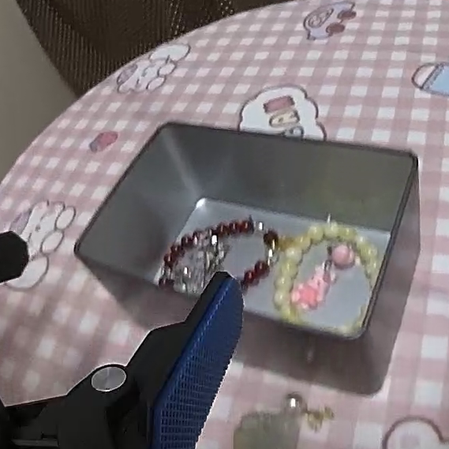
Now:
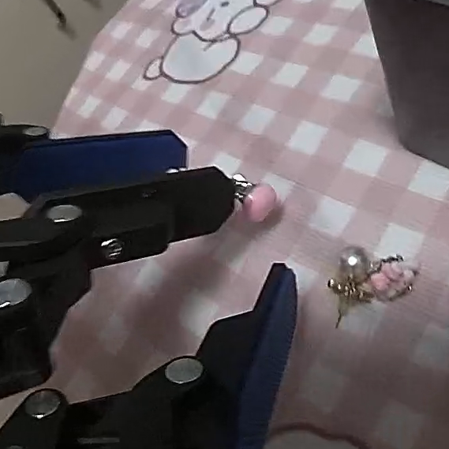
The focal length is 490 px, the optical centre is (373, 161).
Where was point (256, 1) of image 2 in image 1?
[56, 226]
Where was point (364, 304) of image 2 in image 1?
hidden
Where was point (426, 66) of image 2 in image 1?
[117, 290]
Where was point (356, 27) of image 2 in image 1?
hidden
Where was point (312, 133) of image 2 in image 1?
[91, 320]
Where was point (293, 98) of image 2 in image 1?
[79, 298]
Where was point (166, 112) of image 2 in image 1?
[11, 311]
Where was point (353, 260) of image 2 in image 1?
hidden
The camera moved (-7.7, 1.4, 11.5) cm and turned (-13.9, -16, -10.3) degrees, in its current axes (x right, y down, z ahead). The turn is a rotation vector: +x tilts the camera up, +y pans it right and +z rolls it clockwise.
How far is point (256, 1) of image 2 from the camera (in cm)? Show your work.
Same point in image 1: (56, 226)
Lens distortion: too large to triangulate
Depth by eye ≈ 22.9 cm
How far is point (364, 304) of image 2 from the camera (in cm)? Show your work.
Same point in image 1: hidden, so can't triangulate
Depth by eye ≈ 13.7 cm
